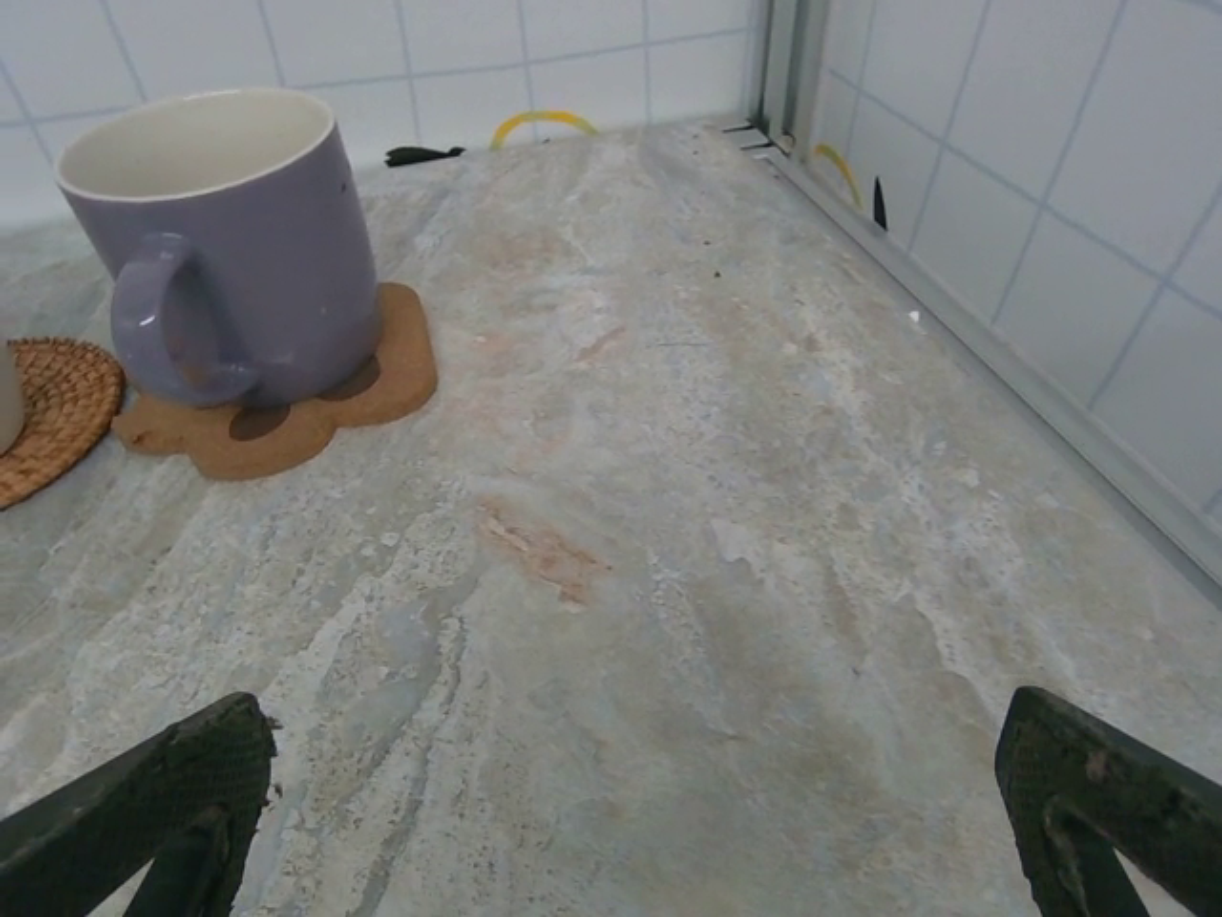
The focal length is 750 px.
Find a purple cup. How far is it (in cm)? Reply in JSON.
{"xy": [237, 241], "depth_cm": 22.6}
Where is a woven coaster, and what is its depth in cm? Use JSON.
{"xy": [42, 411], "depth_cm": 28.2}
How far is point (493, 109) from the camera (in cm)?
47.6
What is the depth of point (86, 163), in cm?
24.1
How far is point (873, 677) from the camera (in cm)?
20.6
